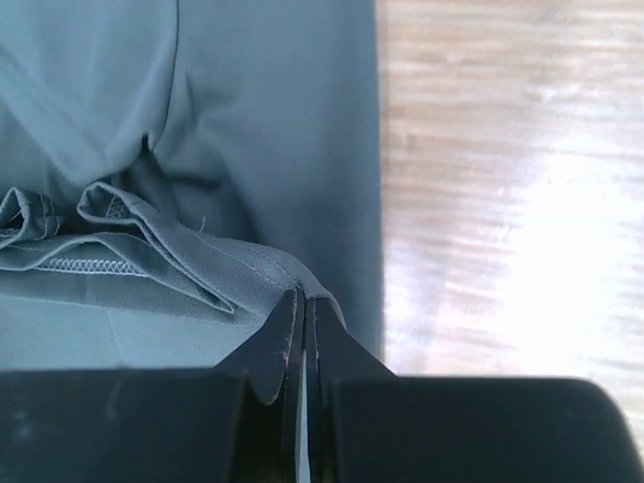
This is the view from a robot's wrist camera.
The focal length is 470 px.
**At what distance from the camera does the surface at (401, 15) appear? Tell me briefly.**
Roughly 18.7 cm.

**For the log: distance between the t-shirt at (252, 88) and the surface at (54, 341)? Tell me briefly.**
Roughly 17.2 cm.

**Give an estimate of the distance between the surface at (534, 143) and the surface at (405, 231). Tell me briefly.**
Best guess: 6.3 cm.

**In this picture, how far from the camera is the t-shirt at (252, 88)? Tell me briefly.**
Depth: 19.8 cm.

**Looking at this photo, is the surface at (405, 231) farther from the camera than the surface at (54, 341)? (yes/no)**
No.

